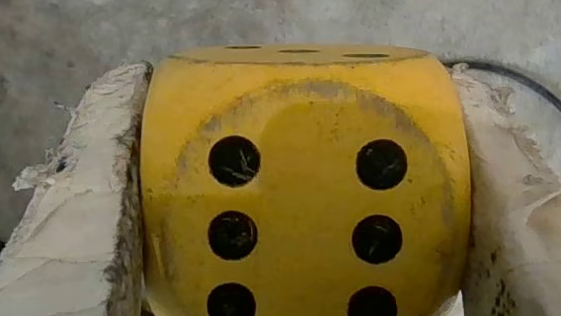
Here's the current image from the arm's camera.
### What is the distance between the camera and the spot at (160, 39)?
17.9 inches.

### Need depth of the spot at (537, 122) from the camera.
19.2 inches.

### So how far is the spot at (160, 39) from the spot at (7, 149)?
6.0 inches.

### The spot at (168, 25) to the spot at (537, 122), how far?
11.2 inches.

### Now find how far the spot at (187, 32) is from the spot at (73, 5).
3.3 inches.

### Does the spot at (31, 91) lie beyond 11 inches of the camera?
Yes.

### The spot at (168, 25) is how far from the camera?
17.8 inches.

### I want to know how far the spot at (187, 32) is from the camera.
17.9 inches.

